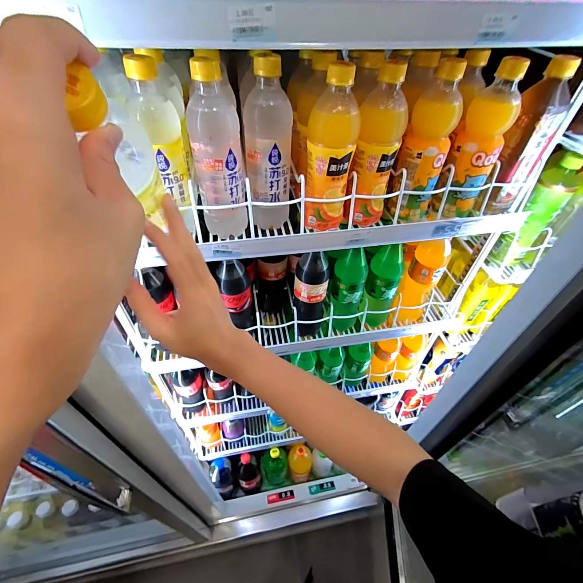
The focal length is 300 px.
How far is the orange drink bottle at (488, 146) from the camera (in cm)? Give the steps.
Edge pixels: (519, 56), (443, 217)
Real size ≈ 25.0 cm
Size in pixels = √((519 - 443)² + (217 - 56)²) = 178 px
Depth = focal length × real size / size in pixels = 300 × 25.0 / 178 = 42.1 cm
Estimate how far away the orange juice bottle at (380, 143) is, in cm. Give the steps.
Edge pixels: (391, 59), (368, 226)
Real size ≈ 23.2 cm
Size in pixels = √((391 - 368)² + (226 - 59)²) = 169 px
Depth = focal length × real size / size in pixels = 300 × 23.2 / 169 = 41.2 cm
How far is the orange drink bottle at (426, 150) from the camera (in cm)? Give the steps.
Edge pixels: (456, 57), (398, 221)
Real size ≈ 24.2 cm
Size in pixels = √((456 - 398)² + (221 - 57)²) = 174 px
Depth = focal length × real size / size in pixels = 300 × 24.2 / 174 = 41.7 cm
